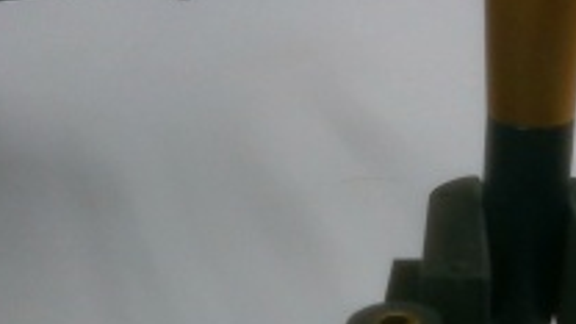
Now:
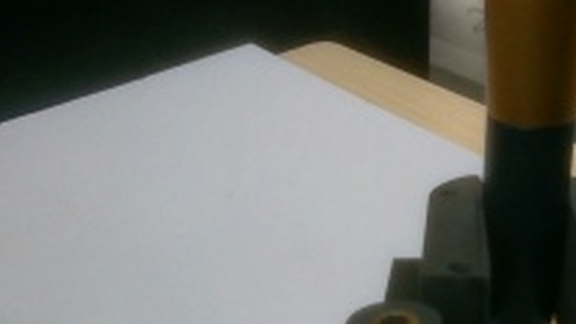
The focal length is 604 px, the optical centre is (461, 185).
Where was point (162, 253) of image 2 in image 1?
[446, 91]
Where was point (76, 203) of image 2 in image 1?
[352, 35]
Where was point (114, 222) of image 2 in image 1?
[393, 57]
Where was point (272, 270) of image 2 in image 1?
hidden
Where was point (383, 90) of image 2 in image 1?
out of view
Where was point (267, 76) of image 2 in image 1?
out of view
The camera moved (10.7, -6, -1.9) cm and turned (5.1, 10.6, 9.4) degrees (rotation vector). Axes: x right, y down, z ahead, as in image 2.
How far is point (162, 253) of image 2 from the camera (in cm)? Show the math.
Same point in image 1: (446, 91)
Lens distortion: small
With the camera's turn undone = (446, 91) rotated by (-5.1, -10.6, -9.4) degrees = (322, 157)
Parallax in x = 322 - 162 = 160 px
Pixels from centre = 322 - 461 = -139 px
Depth = (focal length * move right - pixels from centre * move ahead) / parallax = (604 * 10.7 - (-139) * (-1.9)) / 160 = (6462.8 - 264.1) / 160 = 6198.7 / 160 = 38.7 cm
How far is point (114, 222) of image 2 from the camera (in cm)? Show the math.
Same point in image 1: (393, 57)
Lens distortion: small
With the camera's turn undone = (393, 57) rotated by (-5.1, -10.6, -9.4) degrees = (262, 130)
Parallax in x = 262 - 114 = 148 px
Pixels from centre = 262 - 461 = -199 px
Depth = (focal length * move right - pixels from centre * move ahead) / parallax = (604 * 10.7 - (-199) * (-1.9)) / 148 = (6462.8 - 378.1) / 148 = 6084.7 / 148 = 41.1 cm
